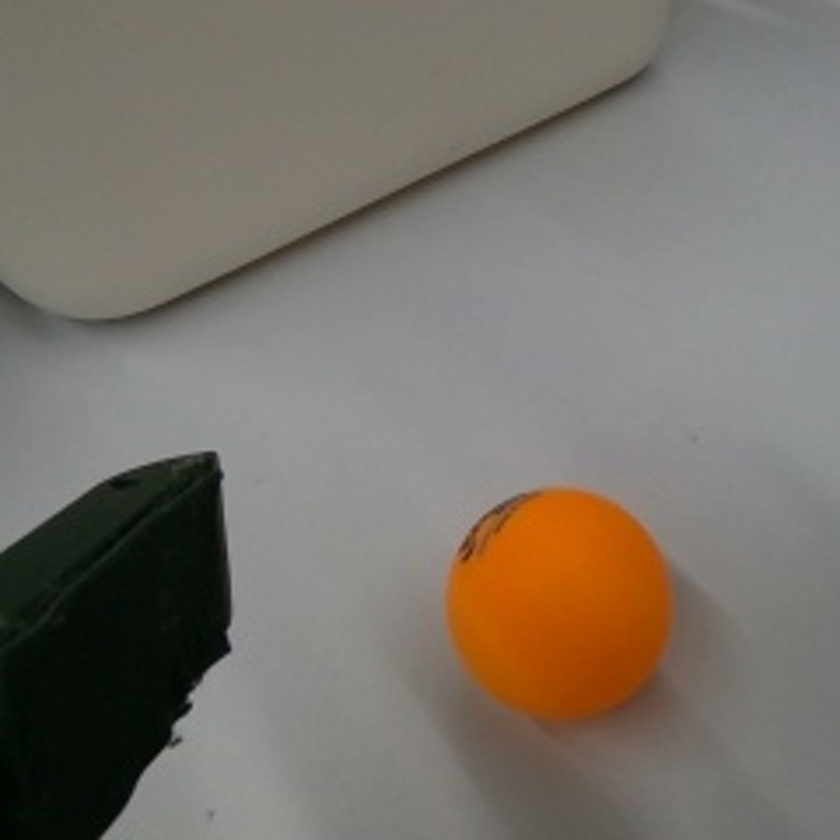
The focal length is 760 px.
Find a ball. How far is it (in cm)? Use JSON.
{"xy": [561, 600], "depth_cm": 12.1}
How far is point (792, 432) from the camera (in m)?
0.181
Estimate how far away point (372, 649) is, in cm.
15.5
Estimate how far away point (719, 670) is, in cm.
14.7
